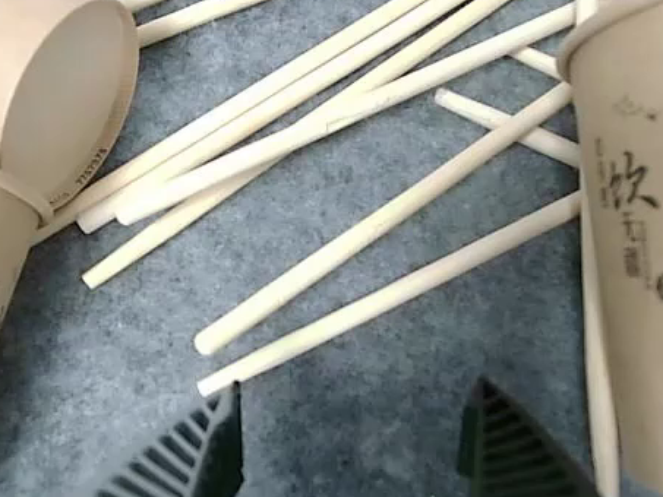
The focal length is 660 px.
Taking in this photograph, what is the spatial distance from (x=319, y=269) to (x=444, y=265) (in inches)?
1.18

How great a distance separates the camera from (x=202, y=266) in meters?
0.16

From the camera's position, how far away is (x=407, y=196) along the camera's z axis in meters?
0.17

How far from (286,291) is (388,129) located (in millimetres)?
52

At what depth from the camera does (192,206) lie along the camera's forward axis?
0.549 feet

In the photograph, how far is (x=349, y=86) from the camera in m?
0.18

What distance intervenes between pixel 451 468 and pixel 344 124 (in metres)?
0.09

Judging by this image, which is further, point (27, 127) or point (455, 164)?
point (455, 164)

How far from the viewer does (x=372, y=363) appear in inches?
6.05

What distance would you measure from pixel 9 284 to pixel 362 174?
0.09 m

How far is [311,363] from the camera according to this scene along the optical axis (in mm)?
154

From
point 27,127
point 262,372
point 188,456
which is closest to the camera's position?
point 188,456

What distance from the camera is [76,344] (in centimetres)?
15.7

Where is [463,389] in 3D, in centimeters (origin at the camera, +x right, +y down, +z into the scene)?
(3.0, 3.2, 15.1)

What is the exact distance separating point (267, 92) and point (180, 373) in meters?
0.08

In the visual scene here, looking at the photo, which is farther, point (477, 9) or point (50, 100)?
point (477, 9)

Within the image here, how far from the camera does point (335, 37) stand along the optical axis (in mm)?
184

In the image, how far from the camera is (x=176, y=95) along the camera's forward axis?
18.1 centimetres

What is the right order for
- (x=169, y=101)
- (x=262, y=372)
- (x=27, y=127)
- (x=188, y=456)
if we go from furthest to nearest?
(x=169, y=101), (x=262, y=372), (x=27, y=127), (x=188, y=456)

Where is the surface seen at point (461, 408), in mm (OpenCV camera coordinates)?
(30, 36, 149)

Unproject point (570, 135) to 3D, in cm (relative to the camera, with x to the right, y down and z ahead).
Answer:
(6.1, -2.9, 17.4)

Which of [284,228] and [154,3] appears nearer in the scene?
[284,228]
